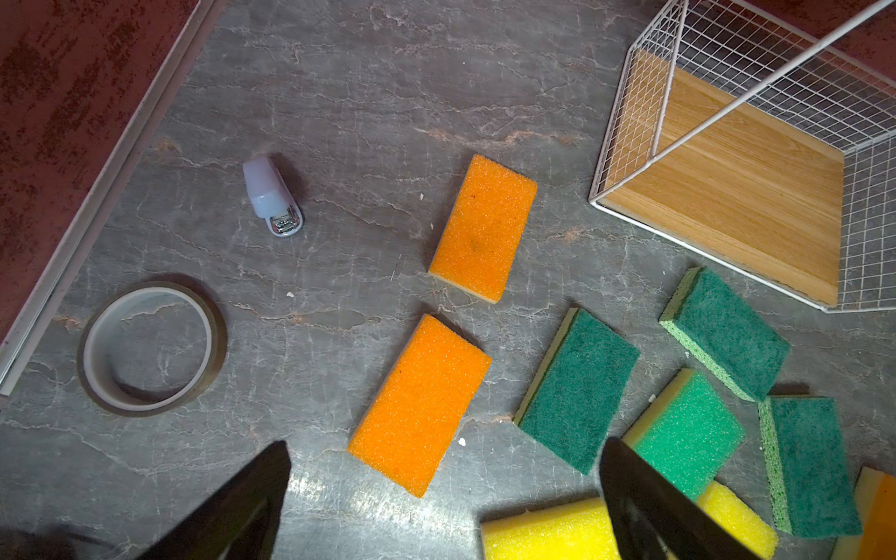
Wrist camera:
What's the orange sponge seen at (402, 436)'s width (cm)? 6.7
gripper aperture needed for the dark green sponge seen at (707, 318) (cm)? 7.2
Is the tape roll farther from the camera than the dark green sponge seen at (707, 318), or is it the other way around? dark green sponge
